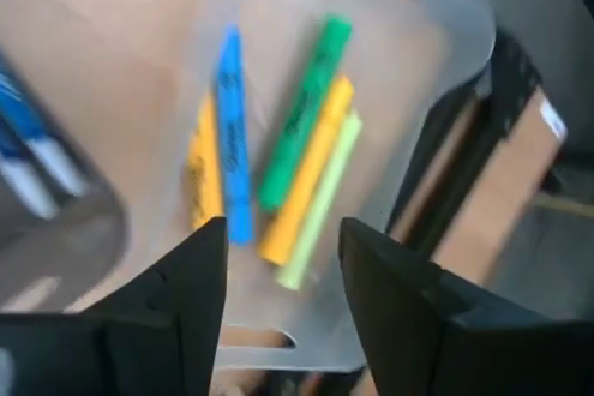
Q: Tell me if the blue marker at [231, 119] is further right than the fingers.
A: no
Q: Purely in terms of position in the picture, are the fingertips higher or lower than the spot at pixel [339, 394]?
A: higher
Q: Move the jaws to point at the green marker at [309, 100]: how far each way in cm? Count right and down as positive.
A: (2.7, -1.9)
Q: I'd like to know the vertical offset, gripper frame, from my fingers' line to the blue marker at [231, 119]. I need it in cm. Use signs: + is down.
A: -1.3
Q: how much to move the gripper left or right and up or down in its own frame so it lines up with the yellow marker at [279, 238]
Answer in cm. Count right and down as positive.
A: (1.0, 6.1)
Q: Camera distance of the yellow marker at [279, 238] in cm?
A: 23.8
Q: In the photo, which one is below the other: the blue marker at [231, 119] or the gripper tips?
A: the gripper tips
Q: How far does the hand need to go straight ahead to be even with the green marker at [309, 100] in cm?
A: 13.6
